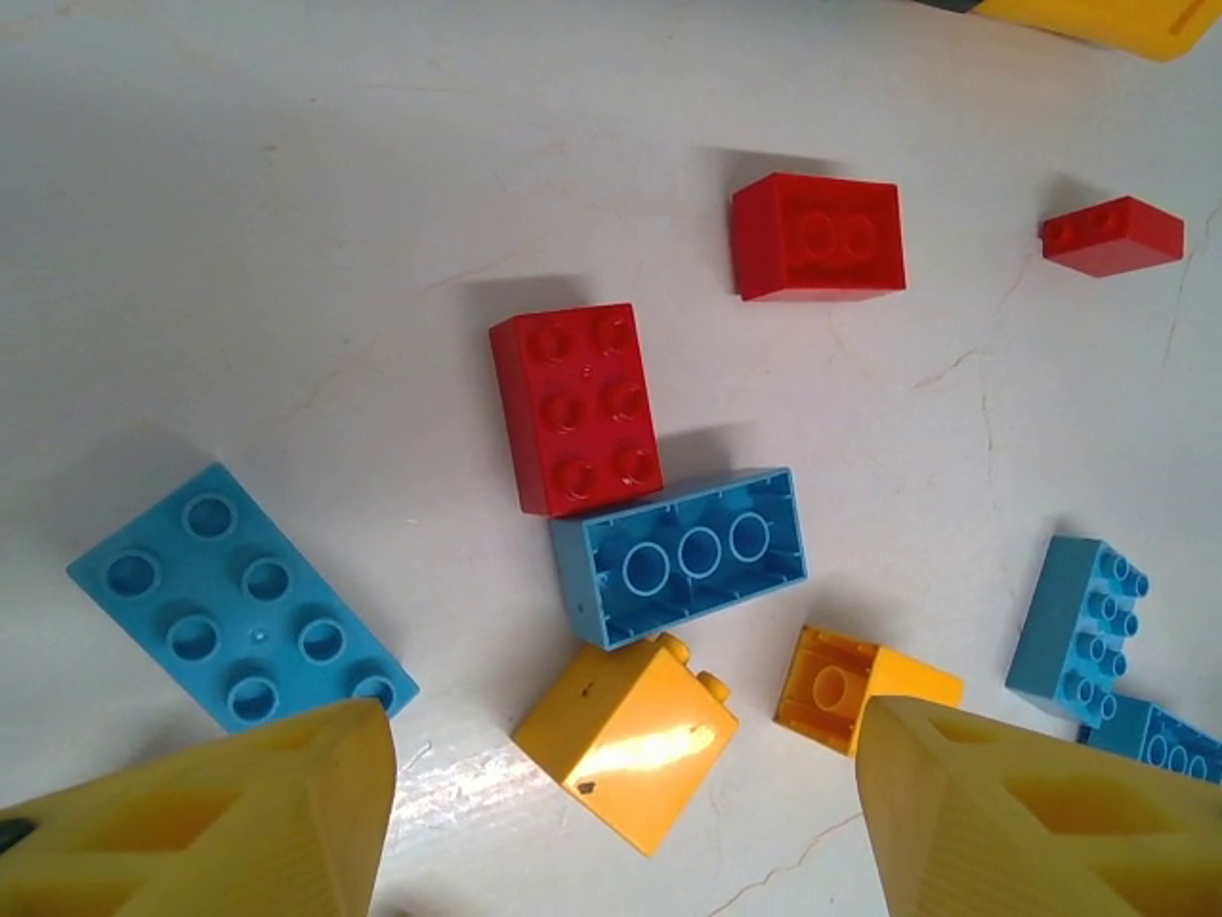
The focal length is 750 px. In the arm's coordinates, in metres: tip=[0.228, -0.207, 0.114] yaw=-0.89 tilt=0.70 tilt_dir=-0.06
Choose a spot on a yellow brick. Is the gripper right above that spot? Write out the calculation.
Yellow brick: at (627, 742)
Spot straight below the gripper: (421, 622)
Gap right in the picture: about 0.038 m
Gap up in the picture: about -0.026 m
Picture right, in the arm's axes = (cos(yaw), sin(yaw)) = (cos(-0.89), sin(-0.89)) = (0.629, -0.777)
Picture up, in the arm's axes = (-sin(yaw), cos(yaw)) = (0.777, 0.629)
Move = gap right * picture right + gap up * picture up = 0.038 * (0.629, -0.777) + (-0.026) * (0.777, 0.629) = (0.004, -0.046) m
Goal = tip + move = (0.228, -0.207) + (0.004, -0.046) = (0.232, -0.253) m
Length of the move = sqrt(0.004^2 + (-0.046)^2) = 0.046 m
Lined up (within 0.02 m)? 0.046 >= 0.02, so no
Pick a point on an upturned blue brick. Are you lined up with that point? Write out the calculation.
Upturned blue brick: at (682, 554)
Spot straight below the gripper: (421, 622)
Gap right in the picture: about 0.064 m
Gap up in the picture: about 0.014 m
Picture right, in the arm's axes = (cos(yaw), sin(yaw)) = (cos(-0.89), sin(-0.89)) = (0.629, -0.777)
Picture up, in the arm's axes = (-sin(yaw), cos(yaw)) = (0.777, 0.629)
Move = gap right * picture right + gap up * picture up = 0.064 * (0.629, -0.777) + 0.014 * (0.777, 0.629) = (0.051, -0.041) m
Goal = tip + move = (0.228, -0.207) + (0.051, -0.041) = (0.279, -0.248) m
Length of the move = sqrt(0.051^2 + (-0.041)^2) = 0.065 m
Lined up (within 0.02 m)? 0.065 >= 0.02, so no
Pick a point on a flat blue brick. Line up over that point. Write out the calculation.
Flat blue brick: at (239, 597)
Spot straight below the gripper: (421, 622)
Gap right in the picture: about -0.041 m
Gap up in the picture: about 0.011 m
Picture right, in the arm's axes = (cos(yaw), sin(yaw)) = (cos(-0.89), sin(-0.89)) = (0.629, -0.777)
Picture up, in the arm's axes = (-sin(yaw), cos(yaw)) = (0.777, 0.629)
Move = gap right * picture right + gap up * picture up = -0.041 * (0.629, -0.777) + 0.011 * (0.777, 0.629) = (-0.017, 0.039) m
Goal = tip + move = (0.228, -0.207) + (-0.017, 0.039) = (0.211, -0.168) m
Length of the move = sqrt((-0.017)^2 + 0.039^2) = 0.043 m
Lined up before moving (within 0.02 m)? 0.043 >= 0.02, so no
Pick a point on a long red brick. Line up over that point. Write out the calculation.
Long red brick: at (577, 407)
Spot straight below the gripper: (421, 622)
Gap right in the picture: about 0.031 m
Gap up in the picture: about 0.051 m
Picture right, in the arm's axes = (cos(yaw), sin(yaw)) = (cos(-0.89), sin(-0.89)) = (0.629, -0.777)
Picture up, in the arm's axes = (-sin(yaw), cos(yaw)) = (0.777, 0.629)
Move = gap right * picture right + gap up * picture up = 0.031 * (0.629, -0.777) + 0.051 * (0.777, 0.629) = (0.059, 0.008) m
Goal = tip + move = (0.228, -0.207) + (0.059, 0.008) = (0.287, -0.199) m
Length of the move = sqrt(0.059^2 + 0.008^2) = 0.060 m
Lined up before moving (within 0.02 m)? 0.060 >= 0.02, so no
